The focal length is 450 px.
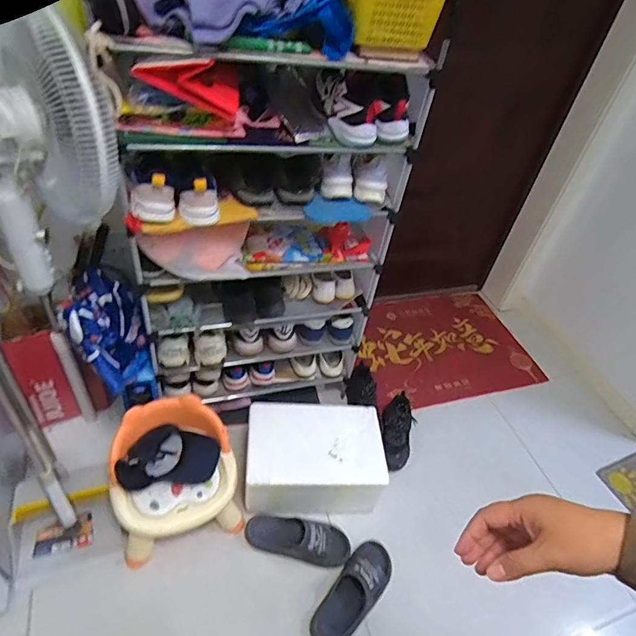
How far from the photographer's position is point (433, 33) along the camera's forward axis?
87.6cm

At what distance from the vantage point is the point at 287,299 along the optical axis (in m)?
1.36

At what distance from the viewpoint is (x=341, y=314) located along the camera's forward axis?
1.43 metres

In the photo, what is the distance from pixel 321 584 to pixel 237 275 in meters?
0.85

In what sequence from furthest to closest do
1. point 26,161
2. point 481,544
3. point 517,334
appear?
point 517,334 → point 26,161 → point 481,544

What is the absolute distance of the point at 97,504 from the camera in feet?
4.25

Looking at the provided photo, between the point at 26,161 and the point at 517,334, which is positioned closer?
the point at 26,161

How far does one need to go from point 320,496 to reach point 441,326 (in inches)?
40.39

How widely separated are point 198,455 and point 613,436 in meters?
1.47

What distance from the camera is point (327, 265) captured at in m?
1.23

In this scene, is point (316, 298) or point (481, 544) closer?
point (481, 544)

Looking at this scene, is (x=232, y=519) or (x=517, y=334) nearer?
(x=232, y=519)

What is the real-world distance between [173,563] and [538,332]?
1789mm

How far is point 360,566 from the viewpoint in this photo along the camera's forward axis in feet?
4.01

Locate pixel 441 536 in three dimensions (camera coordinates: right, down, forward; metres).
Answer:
(0.367, 0.647, 1.340)

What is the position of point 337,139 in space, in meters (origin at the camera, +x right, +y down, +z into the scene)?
(0.042, -0.398, 1.006)

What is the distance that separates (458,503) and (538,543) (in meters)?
1.13

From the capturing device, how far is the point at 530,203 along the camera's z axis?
201.6cm

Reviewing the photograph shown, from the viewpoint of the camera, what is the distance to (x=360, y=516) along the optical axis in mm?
1350

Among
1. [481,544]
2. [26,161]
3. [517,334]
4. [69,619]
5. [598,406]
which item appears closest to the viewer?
[481,544]

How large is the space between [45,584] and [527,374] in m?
1.78

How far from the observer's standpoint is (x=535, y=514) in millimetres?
392

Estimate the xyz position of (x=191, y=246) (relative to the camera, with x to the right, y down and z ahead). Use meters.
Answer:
(-0.307, -0.173, 1.099)
